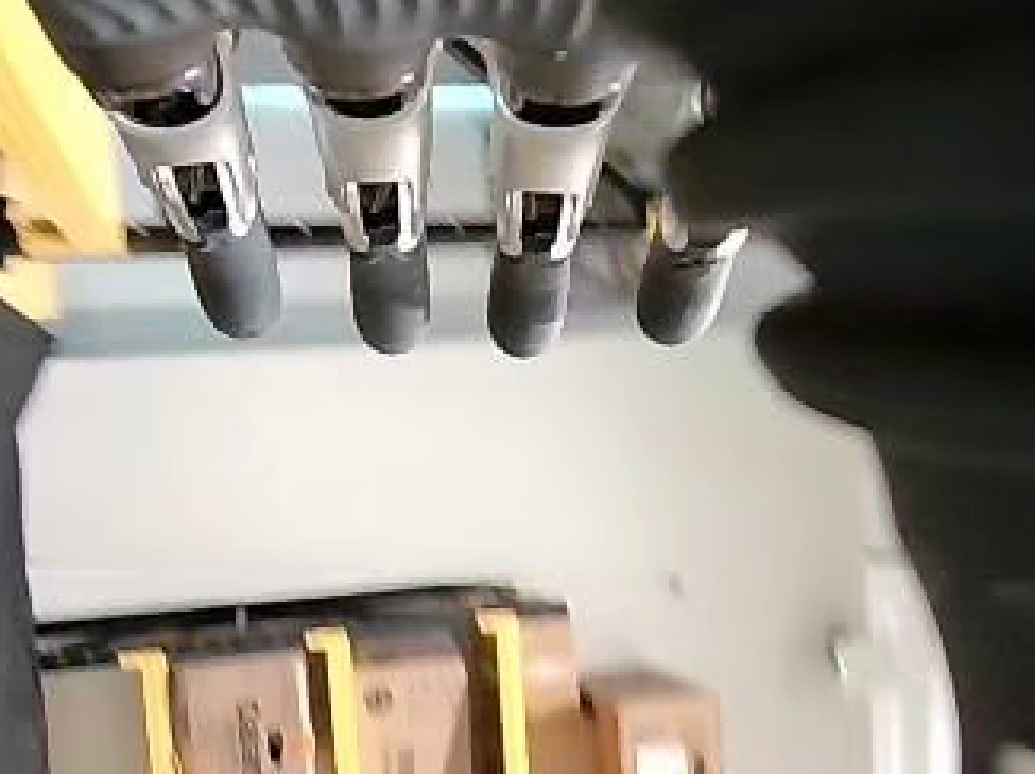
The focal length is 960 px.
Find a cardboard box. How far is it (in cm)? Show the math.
Pixel: (240, 705)
Edges: (180, 755), (313, 741)
Size in the image = sqrt((313 - 180)^2 + (755 - 741)^2) = 134 px
Physical size ≈ 20.0 cm
Distance = focal length * physical size / size in the image = 960 * 20.0 / 134 = 143.3 cm
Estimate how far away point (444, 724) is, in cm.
166.4
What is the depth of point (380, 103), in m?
0.119
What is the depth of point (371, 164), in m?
0.140
